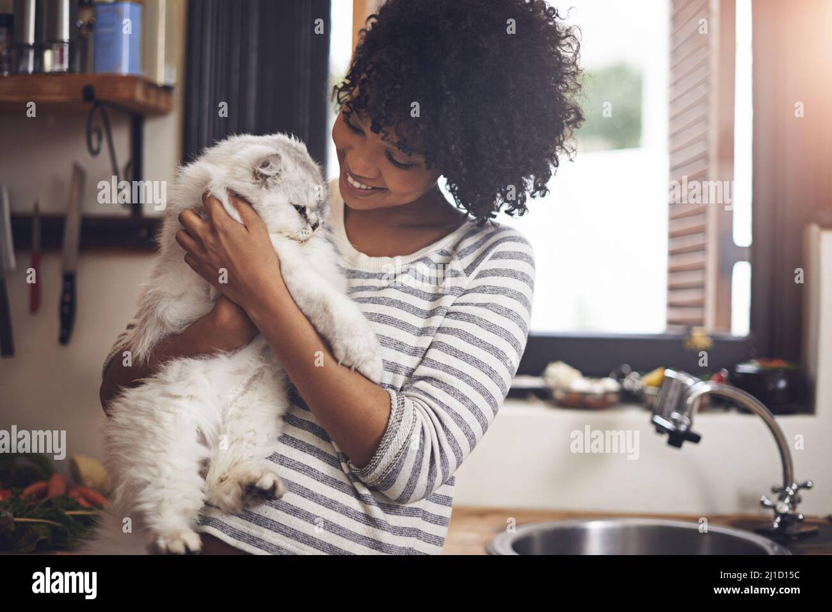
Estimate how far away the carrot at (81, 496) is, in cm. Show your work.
Endpoints: (68, 489), (95, 506)
Physical size: about 5.9 cm
Apparent size = sqrt((95 - 68)^2 + (506 - 489)^2) = 32 px
Focal length: about 650 px
Depth = focal length * physical size / apparent size = 650 * 5.9 / 32 = 119.8 cm
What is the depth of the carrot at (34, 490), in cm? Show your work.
Endpoints: (21, 493), (47, 491)
Physical size: about 5.2 cm
Apparent size = sqrt((47 - 21)^2 + (493 - 491)^2) = 26 px
Depth = focal length * physical size / apparent size = 650 * 5.2 / 26 = 130.0 cm
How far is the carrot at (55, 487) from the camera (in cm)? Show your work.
Endpoints: (56, 473), (56, 496)
Physical size: about 4.5 cm
Apparent size = 496 - 473 = 23 px
Depth = focal length * physical size / apparent size = 650 * 4.5 / 23 = 127.2 cm
